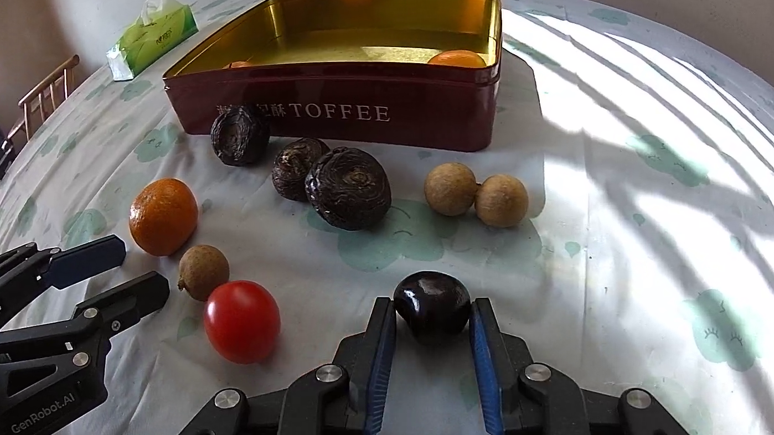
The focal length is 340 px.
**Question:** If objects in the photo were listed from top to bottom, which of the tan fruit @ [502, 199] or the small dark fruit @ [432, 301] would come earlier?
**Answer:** The tan fruit

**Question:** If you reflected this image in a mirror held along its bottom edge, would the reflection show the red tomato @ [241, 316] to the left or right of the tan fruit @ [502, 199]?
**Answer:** Left

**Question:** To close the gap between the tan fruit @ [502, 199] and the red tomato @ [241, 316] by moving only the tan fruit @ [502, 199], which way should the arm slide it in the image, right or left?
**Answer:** Left

